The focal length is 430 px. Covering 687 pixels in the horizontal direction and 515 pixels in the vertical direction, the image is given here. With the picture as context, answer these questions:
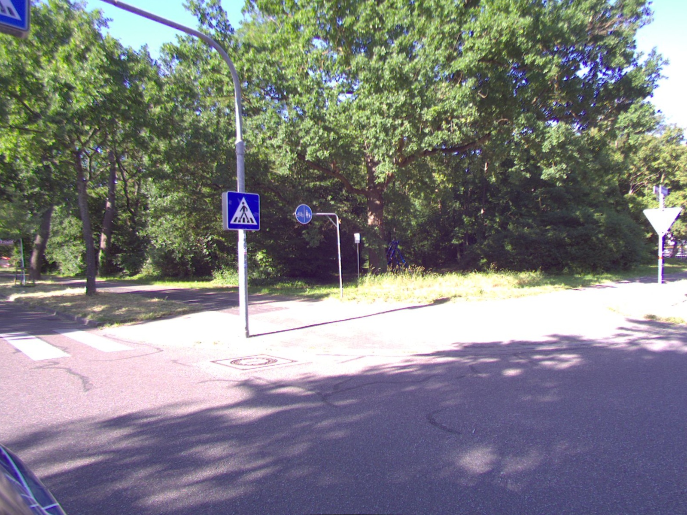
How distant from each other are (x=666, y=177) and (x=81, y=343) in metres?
43.7

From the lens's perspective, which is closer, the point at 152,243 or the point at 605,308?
the point at 605,308

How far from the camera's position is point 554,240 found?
25.8m

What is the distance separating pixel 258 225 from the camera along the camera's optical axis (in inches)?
354

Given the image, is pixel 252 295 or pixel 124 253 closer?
pixel 252 295

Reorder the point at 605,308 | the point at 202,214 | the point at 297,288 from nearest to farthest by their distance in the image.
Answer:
the point at 605,308
the point at 297,288
the point at 202,214

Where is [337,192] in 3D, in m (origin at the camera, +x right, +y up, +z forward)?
(-0.40, 4.16, 28.40)

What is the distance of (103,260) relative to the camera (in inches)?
1402

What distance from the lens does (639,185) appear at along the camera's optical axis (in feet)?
129

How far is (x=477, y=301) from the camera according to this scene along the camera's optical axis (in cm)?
1328

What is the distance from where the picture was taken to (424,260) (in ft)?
139

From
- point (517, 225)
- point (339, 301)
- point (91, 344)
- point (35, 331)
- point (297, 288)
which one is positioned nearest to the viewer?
point (91, 344)

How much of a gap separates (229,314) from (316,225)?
323 inches

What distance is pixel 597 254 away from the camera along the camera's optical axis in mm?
25443

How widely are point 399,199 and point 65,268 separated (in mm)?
34757

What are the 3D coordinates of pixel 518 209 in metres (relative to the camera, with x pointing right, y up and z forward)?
(13.20, 3.50, 31.88)

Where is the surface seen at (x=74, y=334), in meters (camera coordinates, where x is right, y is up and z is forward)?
(-6.05, -1.68, 9.82)

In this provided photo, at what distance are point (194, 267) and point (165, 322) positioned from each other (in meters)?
21.0

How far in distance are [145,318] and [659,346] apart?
1180 cm

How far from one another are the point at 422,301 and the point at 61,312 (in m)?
11.2

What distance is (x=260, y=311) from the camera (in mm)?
12793

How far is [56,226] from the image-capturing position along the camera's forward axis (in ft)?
121

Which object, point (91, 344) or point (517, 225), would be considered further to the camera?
point (517, 225)
